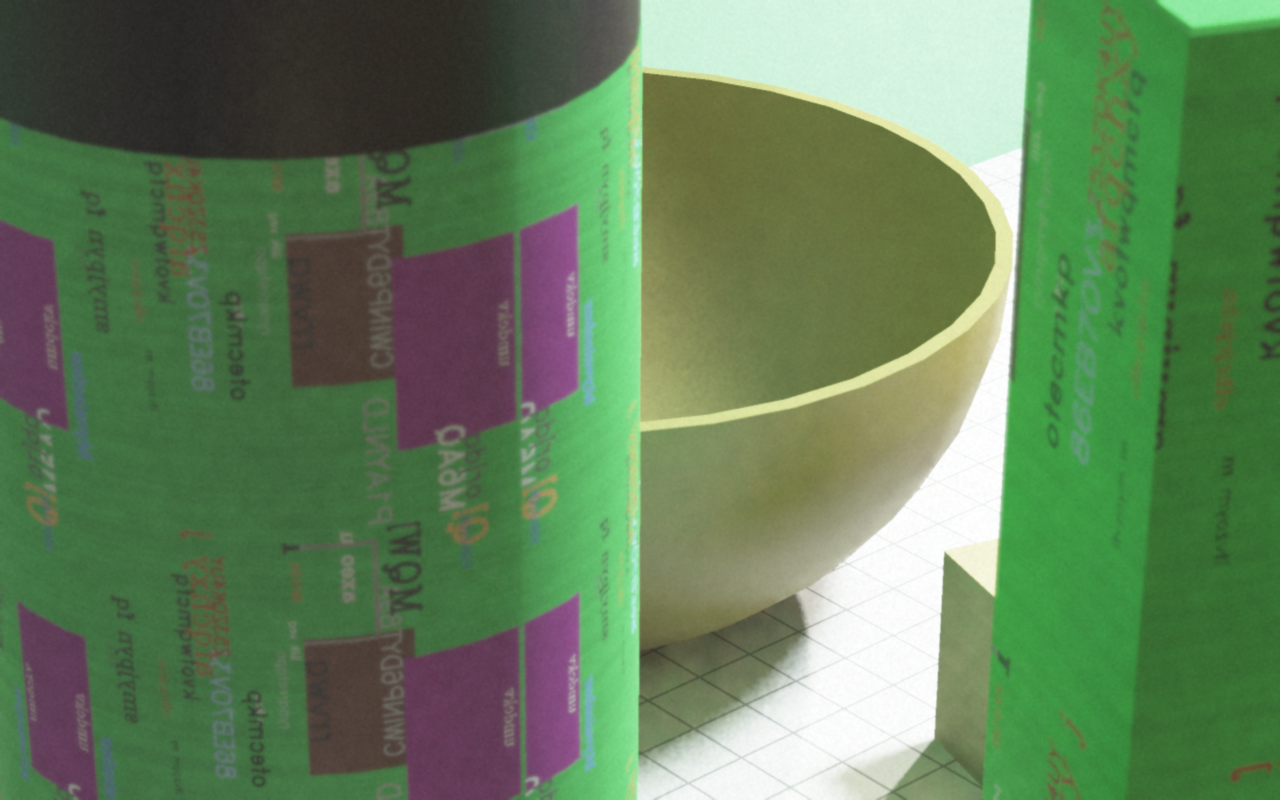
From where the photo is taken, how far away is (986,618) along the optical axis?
21.09 inches

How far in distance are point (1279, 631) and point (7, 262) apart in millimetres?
155

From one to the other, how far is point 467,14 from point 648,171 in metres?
0.278

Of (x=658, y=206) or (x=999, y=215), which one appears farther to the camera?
(x=658, y=206)

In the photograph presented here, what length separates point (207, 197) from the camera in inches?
15.07

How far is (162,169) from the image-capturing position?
382mm

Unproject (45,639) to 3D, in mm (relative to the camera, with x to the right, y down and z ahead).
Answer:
(-75, 30, 423)

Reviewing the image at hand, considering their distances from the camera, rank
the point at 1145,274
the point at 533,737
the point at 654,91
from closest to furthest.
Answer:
the point at 1145,274, the point at 533,737, the point at 654,91

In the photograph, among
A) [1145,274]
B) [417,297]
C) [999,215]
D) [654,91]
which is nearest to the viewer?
[1145,274]

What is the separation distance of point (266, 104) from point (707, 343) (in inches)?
11.04

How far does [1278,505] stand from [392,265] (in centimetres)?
10.4

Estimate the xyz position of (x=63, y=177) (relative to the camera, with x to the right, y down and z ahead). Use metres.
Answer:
(-0.066, -0.026, 0.388)

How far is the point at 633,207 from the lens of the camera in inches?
16.60

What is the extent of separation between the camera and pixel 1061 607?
15.66 inches

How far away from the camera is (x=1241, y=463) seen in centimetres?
37.2

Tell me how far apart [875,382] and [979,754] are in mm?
64

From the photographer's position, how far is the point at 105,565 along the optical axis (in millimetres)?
410

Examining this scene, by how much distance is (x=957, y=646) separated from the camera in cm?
54.7

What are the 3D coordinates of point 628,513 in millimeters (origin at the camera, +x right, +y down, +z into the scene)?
(-2, 15, 439)

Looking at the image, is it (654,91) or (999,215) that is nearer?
(999,215)

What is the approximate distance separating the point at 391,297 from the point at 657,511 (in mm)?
142

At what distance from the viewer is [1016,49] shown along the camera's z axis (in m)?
0.778

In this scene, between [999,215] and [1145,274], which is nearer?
[1145,274]
